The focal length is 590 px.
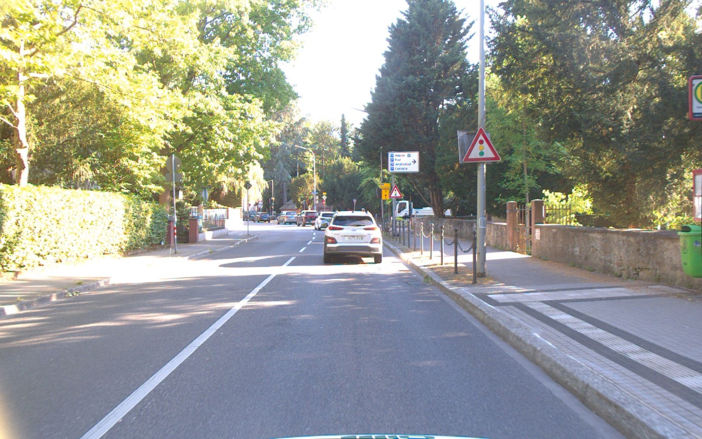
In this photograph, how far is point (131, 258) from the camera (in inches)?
768

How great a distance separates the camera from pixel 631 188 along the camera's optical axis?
1514 centimetres

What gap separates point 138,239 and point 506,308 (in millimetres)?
16369

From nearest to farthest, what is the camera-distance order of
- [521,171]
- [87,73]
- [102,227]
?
[102,227] → [87,73] → [521,171]

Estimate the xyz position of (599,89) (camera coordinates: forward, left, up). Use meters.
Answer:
(14.33, -5.88, 2.92)

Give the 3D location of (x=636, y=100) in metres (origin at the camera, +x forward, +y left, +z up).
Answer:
(13.92, -6.60, 2.60)

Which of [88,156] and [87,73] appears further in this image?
[87,73]

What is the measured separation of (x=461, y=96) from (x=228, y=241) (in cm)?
2207

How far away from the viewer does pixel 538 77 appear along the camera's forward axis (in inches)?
634

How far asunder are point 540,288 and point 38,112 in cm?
1789

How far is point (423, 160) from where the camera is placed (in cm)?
4277

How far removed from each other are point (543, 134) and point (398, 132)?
2304 centimetres

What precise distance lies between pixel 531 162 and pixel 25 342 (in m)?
24.6

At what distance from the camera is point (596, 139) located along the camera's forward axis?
44.9ft

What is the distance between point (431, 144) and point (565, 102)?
26.3 m

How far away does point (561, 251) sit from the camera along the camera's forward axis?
15254 millimetres

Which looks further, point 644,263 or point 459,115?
point 459,115

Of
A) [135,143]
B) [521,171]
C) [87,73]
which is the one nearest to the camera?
[135,143]

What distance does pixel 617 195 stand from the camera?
15431 millimetres

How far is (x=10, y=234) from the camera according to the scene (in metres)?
13.0

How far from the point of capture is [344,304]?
9803mm

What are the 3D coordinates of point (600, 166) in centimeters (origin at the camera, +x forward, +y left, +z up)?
(1515, -626, 121)

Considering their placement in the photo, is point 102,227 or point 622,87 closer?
point 622,87
